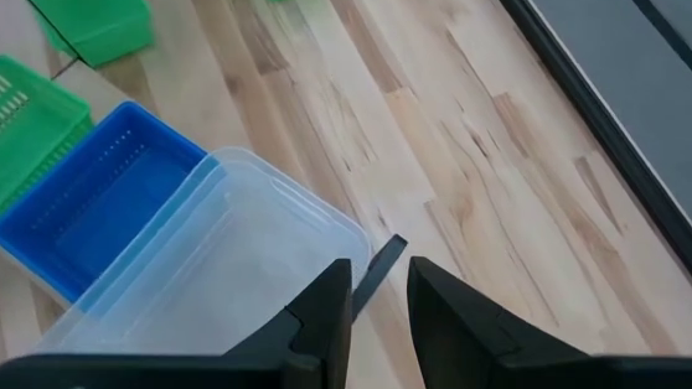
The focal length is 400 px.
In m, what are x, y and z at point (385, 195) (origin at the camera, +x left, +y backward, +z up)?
(-0.045, -0.471, -0.001)

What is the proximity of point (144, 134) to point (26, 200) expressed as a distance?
109 millimetres

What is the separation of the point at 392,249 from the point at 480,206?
9.66 inches

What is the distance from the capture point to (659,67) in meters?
1.733

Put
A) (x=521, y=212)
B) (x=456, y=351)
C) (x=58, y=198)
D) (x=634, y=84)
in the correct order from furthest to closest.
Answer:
(x=634, y=84) → (x=521, y=212) → (x=58, y=198) → (x=456, y=351)

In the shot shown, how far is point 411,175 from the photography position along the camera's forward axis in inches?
19.01

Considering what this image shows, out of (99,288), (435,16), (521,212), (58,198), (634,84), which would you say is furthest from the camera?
(634,84)

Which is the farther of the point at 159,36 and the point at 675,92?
the point at 675,92

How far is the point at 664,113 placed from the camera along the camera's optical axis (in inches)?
64.76

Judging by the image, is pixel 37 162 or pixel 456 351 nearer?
pixel 456 351

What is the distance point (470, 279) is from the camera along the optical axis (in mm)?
443

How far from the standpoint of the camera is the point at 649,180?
48.8cm

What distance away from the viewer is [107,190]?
0.385 metres

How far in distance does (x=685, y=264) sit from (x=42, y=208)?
666 millimetres

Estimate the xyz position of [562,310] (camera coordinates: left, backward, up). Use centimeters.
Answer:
(-23.7, -43.7, -12.7)

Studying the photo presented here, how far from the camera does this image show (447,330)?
0.076m

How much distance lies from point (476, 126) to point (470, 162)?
5.2 centimetres

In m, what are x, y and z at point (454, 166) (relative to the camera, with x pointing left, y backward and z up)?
(-0.131, -0.491, 0.034)

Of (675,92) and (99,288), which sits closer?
(99,288)

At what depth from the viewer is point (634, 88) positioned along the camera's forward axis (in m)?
1.683

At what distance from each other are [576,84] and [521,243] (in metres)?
0.233

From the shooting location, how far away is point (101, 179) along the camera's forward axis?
1.227 ft

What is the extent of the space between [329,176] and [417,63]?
0.202 metres
